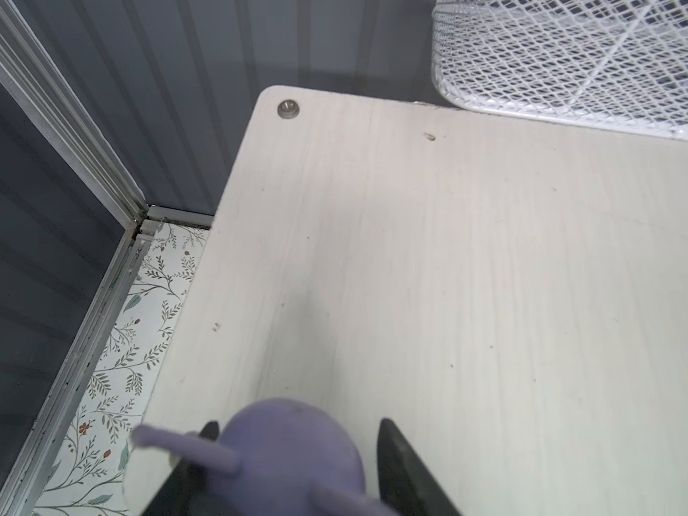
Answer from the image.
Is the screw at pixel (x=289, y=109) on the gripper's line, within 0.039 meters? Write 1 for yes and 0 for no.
0

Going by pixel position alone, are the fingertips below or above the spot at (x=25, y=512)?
In the photo, the fingertips are above the spot at (x=25, y=512).

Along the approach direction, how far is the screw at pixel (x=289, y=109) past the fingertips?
134 millimeters forward.

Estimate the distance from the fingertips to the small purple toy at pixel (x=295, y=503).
29 millimeters in a straight line.

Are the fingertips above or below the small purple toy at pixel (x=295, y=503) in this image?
The fingertips appear above the small purple toy at pixel (x=295, y=503) in the image.

